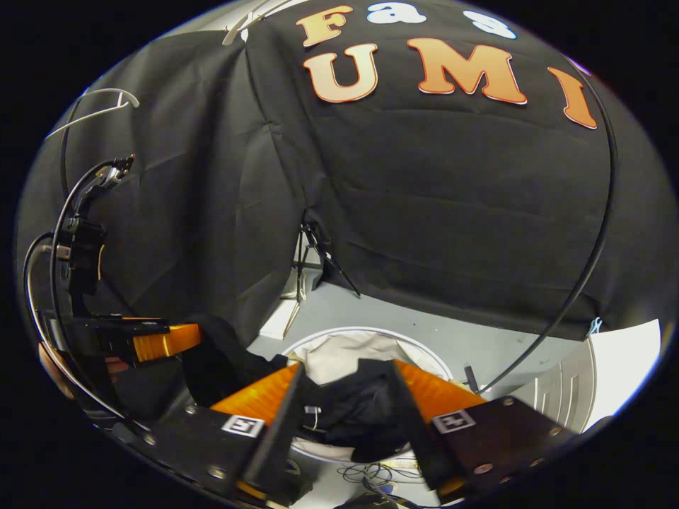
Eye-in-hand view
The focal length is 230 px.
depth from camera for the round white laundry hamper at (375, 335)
about 48.7 centimetres
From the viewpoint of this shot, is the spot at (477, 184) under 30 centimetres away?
no
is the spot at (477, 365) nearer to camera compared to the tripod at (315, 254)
yes
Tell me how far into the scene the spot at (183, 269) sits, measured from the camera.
about 82.0 centimetres
